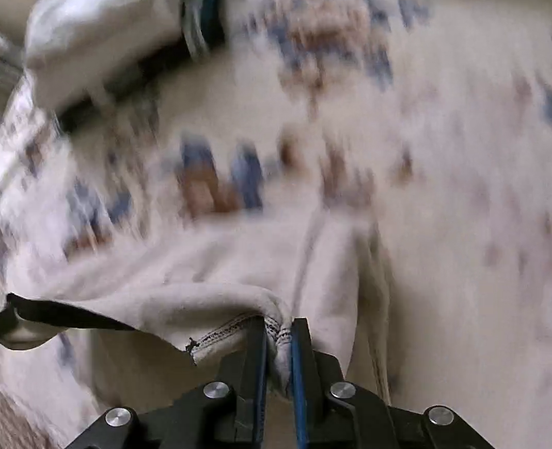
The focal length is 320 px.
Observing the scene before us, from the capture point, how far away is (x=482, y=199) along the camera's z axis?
20.1cm

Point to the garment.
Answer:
(188,267)

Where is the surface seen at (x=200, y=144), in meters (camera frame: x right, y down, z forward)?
(-0.083, -0.089, 0.338)

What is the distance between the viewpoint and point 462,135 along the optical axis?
220 mm

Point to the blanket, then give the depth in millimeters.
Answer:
(487, 153), 208 millimeters

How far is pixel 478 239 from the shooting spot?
0.20m

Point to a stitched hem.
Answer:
[224, 326]

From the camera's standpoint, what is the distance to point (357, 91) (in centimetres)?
27.4

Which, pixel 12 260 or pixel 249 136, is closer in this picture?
pixel 249 136

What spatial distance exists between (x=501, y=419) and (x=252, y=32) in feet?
1.58

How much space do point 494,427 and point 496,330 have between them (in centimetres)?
7.5

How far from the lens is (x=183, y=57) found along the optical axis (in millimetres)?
381

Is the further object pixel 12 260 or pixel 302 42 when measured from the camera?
pixel 12 260

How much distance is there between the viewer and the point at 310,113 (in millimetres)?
289

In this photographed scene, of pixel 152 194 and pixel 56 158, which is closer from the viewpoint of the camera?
pixel 152 194

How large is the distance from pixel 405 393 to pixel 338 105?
0.808ft

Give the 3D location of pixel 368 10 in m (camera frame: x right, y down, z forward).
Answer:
(0.106, -0.250, 0.298)

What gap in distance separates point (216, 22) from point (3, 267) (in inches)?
25.08

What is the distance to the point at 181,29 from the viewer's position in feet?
1.14

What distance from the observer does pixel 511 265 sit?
0.18 metres
